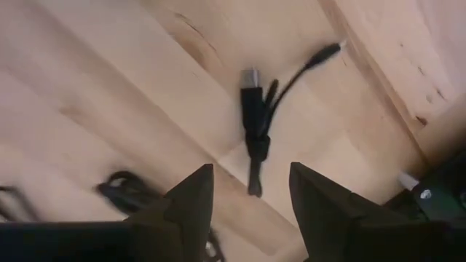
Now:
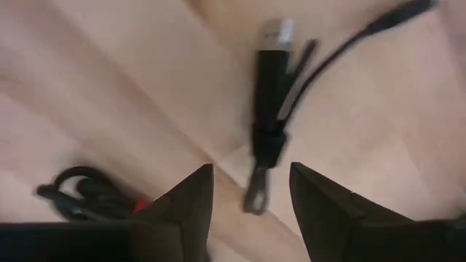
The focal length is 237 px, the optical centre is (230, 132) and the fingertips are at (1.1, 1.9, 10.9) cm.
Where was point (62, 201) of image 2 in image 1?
[114, 194]
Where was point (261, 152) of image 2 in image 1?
[254, 151]
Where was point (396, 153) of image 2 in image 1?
[344, 145]
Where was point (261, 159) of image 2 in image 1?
[254, 156]
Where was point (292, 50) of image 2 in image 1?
[261, 86]
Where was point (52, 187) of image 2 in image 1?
[105, 185]
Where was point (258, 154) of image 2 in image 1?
[252, 153]
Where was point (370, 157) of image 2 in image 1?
[327, 149]
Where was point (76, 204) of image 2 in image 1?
[122, 197]
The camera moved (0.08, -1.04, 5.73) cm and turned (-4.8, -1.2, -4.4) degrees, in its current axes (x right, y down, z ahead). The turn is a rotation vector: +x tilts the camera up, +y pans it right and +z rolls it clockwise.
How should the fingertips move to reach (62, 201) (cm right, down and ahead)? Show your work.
Same point in image 1: (114, 194)
Lens distortion: small
With the camera's turn undone = (114, 194) rotated by (4.8, 1.2, 4.4) degrees = (118, 164)
Disparity in x = 118 - 62 = 56 px
Pixels from centre = 118 - 230 = -112 px
Depth = (focal length · move right - pixels from centre · move ahead) / disparity = (237 · 0.08 - (-112) · 5.73) / 56 = (18.96 - (-641.76)) / 56 = 660.72 / 56 = 11.8 cm
Right of the camera ≈ -8.5 cm
Down from the camera ≈ 3.5 cm
From the fingertips = (right, down, depth) - fingertips = (-8.5, 3.5, 11.8) - (1.1, 1.9, 10.9) = (-9.6, 1.6, 0.9) cm
Between the fingers? no
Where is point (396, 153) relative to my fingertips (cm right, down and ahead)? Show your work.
Same point in image 1: (344, 145)
Lens distortion: small
With the camera's turn undone = (344, 145) rotated by (4.8, 1.2, 4.4) degrees = (349, 134)
Disparity in x = 349 - 396 = -47 px
Pixels from centre = 349 - 230 = 119 px
Depth = (focal length · move right - pixels from centre · move ahead) / disparity = (237 · 0.08 - 119 · 5.73) / (-47) = (18.96 - 681.87) / (-47) = -662.91 / (-47) = 14.1 cm
Right of the camera = (x - centre x) · depth / focal length = (396 - 230) · 14.1 / 237 = 9.9 cm
Down from the camera = (y - centre y) · depth / focal length = (153 - 132) · 14.1 / 237 = 1.2 cm
From the fingertips = (right, down, depth) - fingertips = (9.9, 1.2, 14.1) - (1.1, 1.9, 10.9) = (8.8, -0.7, 3.2) cm
Between the fingers? no
